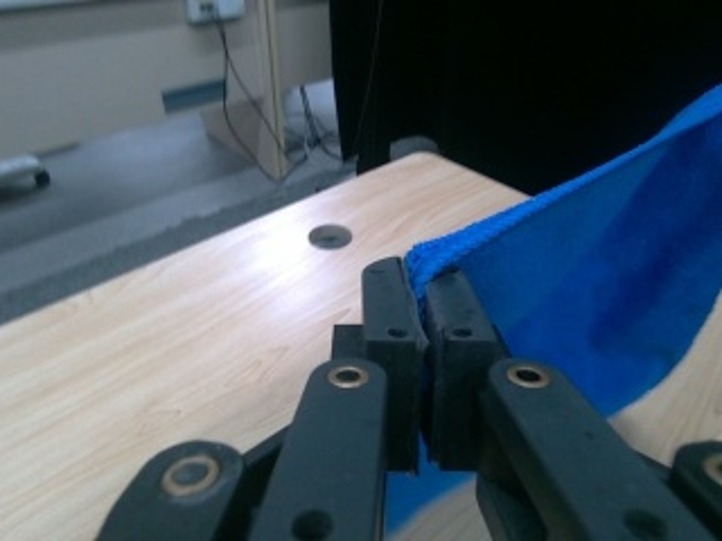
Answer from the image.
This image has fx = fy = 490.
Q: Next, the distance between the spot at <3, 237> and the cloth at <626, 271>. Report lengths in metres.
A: 1.81 m.
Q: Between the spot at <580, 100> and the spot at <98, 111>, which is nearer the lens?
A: The spot at <580, 100>.
